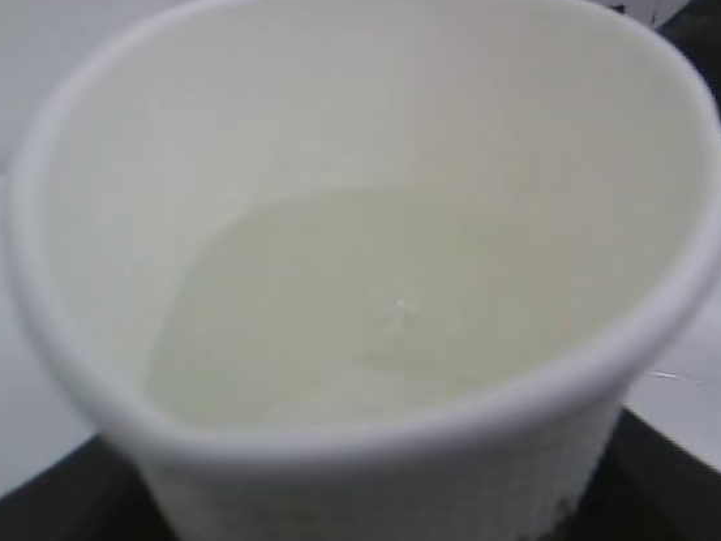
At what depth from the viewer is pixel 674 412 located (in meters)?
0.319

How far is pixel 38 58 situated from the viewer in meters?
0.462

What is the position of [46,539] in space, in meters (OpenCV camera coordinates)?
(-0.030, 0.026, 0.064)

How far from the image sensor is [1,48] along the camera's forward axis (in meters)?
0.441

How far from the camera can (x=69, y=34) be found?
47.1 cm

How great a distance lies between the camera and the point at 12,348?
0.325 m

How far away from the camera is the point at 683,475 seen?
73mm

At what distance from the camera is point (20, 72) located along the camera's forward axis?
1.501ft

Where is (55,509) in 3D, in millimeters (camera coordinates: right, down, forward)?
(-31, 24, 68)

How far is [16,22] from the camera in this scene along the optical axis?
0.440 meters

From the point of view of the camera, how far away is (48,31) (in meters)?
0.460
